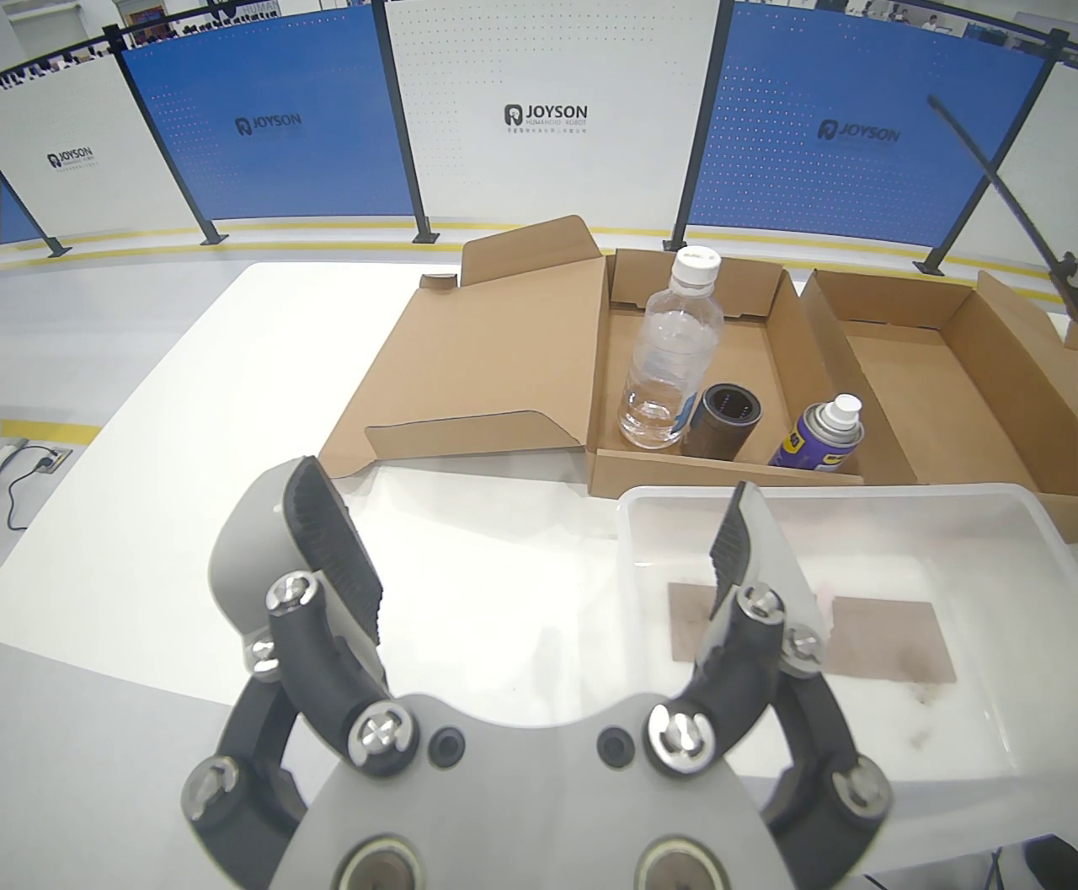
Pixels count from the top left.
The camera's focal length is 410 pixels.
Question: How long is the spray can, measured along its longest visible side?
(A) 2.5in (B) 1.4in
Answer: A

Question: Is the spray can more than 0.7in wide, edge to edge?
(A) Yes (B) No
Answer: A

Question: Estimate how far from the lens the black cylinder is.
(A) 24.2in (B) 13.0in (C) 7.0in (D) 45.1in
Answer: B

